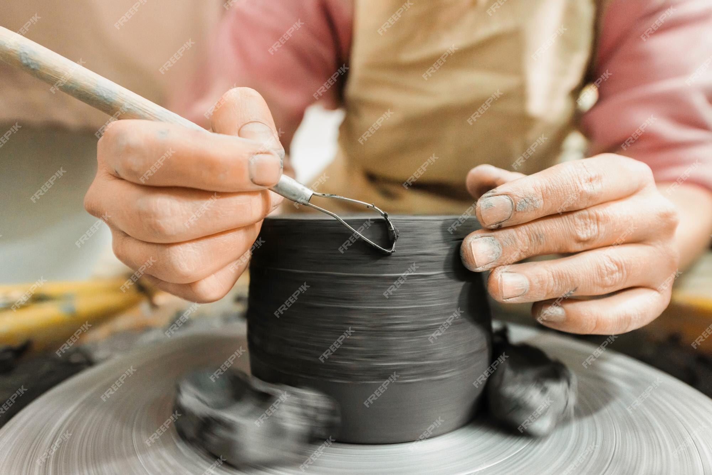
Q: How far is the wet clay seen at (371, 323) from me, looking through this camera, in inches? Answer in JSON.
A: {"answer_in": 7.6}
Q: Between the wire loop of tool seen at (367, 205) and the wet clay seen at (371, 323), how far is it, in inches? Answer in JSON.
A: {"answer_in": 1.9}
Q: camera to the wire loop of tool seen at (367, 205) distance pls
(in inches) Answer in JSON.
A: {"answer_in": 7.7}
